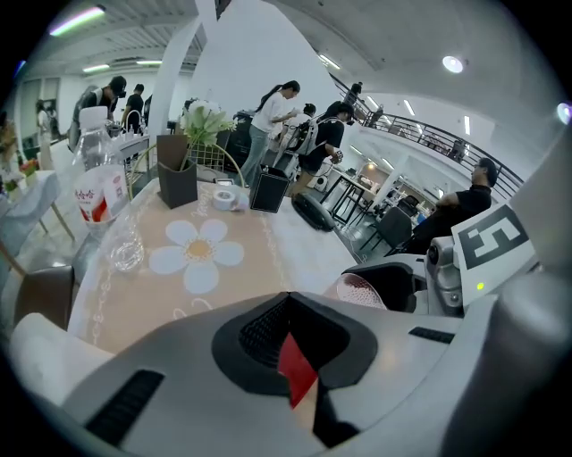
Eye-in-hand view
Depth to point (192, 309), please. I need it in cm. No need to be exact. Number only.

15

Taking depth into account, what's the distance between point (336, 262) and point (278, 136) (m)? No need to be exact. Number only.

2.77

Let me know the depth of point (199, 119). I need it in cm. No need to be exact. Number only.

25

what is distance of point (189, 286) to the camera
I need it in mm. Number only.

171

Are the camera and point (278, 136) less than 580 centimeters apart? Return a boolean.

True

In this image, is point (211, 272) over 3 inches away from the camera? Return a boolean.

True

